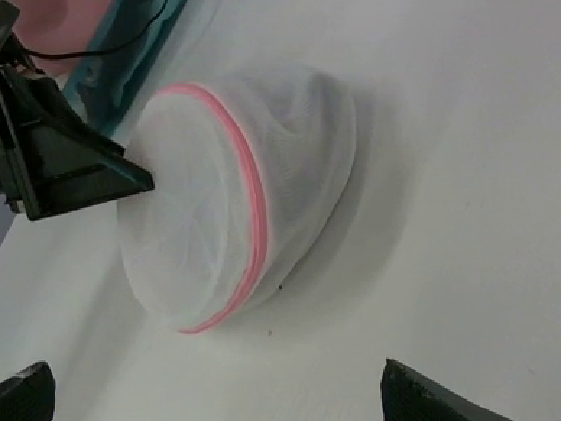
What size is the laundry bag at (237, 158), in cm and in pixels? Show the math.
Actual size: about 18.8 cm
Endpoints: (158, 319), (285, 64)
Apparent size = sqrt((285 - 158)^2 + (319 - 64)^2) = 285 px
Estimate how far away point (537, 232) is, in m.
0.283
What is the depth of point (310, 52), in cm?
47.0
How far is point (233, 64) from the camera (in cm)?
54.6
